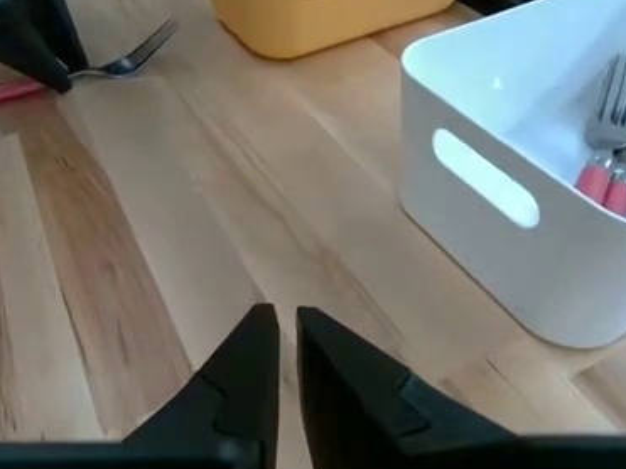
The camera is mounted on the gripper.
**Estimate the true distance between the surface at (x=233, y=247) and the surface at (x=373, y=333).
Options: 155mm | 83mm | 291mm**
83mm

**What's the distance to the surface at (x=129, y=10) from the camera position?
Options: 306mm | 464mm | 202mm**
464mm

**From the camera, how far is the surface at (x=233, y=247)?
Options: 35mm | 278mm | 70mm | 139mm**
278mm

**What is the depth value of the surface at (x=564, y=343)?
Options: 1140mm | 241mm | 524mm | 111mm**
241mm

